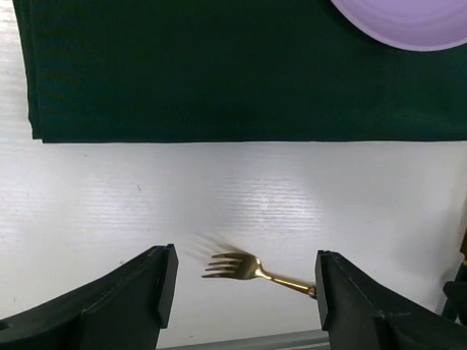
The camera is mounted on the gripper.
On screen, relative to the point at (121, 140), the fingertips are lower.
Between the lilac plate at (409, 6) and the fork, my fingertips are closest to the fork.
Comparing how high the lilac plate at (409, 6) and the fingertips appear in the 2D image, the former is higher.
